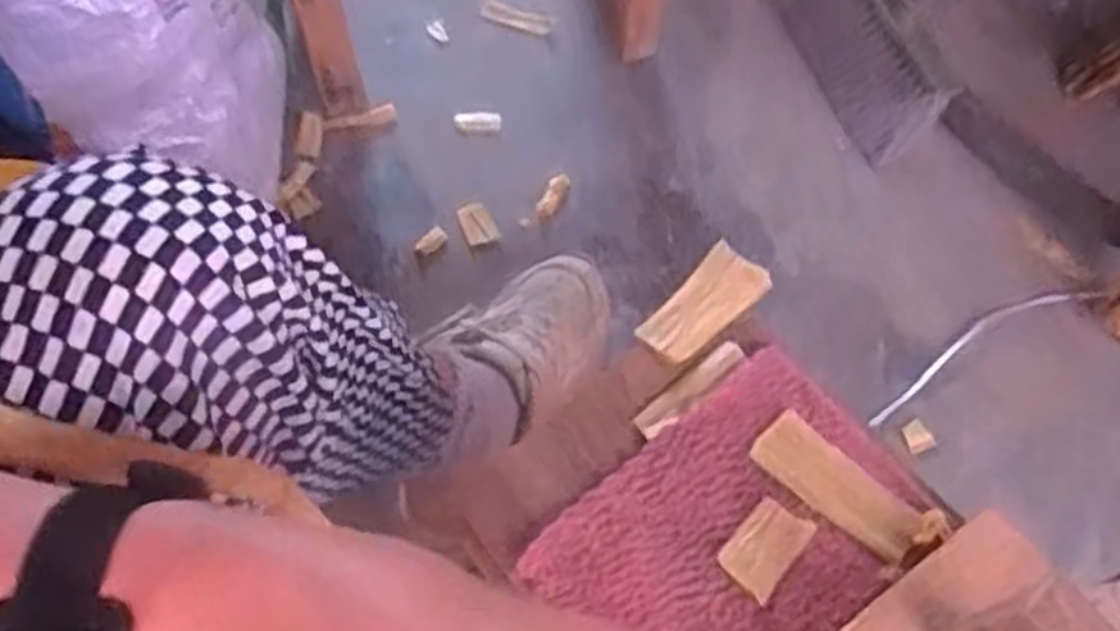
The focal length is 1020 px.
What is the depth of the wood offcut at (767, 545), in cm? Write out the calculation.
Opposite edges: (812, 520), (756, 601)
Real size ~ 3.9 cm
Size in the image = sqrt((812 - 756)**2 + (601 - 520)**2) = 98 px
Depth = focal length * real size / size in the image = 1020 * 3.9 / 98 = 40.6 cm
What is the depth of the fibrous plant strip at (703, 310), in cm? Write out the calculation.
Opposite edges: (750, 260), (659, 358)
Real size ~ 6.0 cm
Size in the image = sqrt((750 - 659)**2 + (358 - 260)**2) = 134 px
Depth = focal length * real size / size in the image = 1020 * 6.0 / 134 = 45.7 cm
